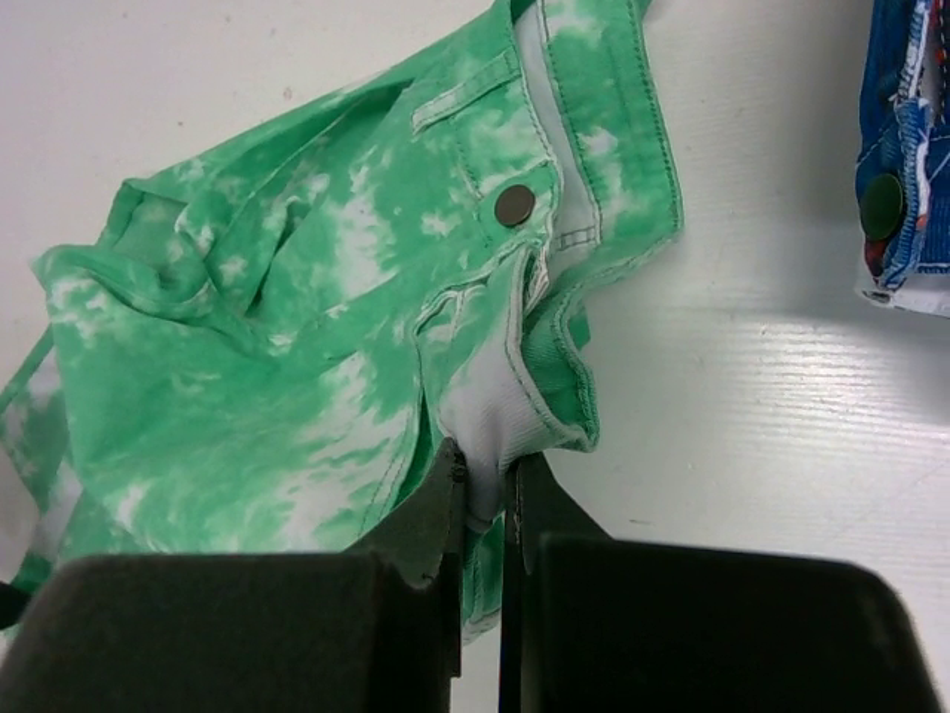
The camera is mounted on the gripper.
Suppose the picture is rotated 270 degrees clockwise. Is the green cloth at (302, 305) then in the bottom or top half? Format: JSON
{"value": "bottom"}
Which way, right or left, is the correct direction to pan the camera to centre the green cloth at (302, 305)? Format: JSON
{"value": "left"}
